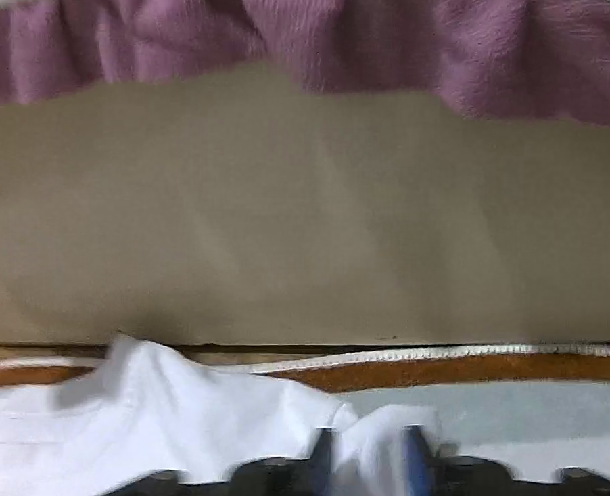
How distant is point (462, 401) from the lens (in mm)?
216

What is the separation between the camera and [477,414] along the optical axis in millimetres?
208

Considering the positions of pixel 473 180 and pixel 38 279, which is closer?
pixel 473 180

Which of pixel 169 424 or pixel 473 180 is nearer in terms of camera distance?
pixel 473 180

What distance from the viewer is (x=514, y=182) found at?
166 mm

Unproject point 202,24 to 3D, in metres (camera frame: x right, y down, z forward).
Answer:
(-0.032, -0.068, 0.141)

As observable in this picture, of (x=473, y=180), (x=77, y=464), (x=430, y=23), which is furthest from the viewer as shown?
(x=77, y=464)

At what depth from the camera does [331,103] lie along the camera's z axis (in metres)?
0.161

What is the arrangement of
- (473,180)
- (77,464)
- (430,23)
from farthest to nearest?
(77,464) > (473,180) > (430,23)

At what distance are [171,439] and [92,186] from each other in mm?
116

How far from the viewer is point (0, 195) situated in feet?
0.688

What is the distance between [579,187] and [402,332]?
0.350 feet

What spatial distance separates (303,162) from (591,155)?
0.331 feet

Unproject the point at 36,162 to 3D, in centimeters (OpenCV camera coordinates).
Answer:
(-11.6, -4.0, 19.5)

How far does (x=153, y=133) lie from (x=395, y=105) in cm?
8.7

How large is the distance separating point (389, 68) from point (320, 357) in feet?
0.499

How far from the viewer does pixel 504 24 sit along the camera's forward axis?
0.393 ft

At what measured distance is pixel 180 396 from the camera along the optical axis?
229mm

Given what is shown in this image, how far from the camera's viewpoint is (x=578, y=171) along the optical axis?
0.158 meters

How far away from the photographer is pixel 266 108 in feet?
0.544

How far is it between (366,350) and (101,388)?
0.145 metres

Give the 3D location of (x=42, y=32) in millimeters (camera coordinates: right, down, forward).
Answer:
(-89, -75, 143)

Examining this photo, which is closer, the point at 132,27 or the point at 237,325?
the point at 132,27
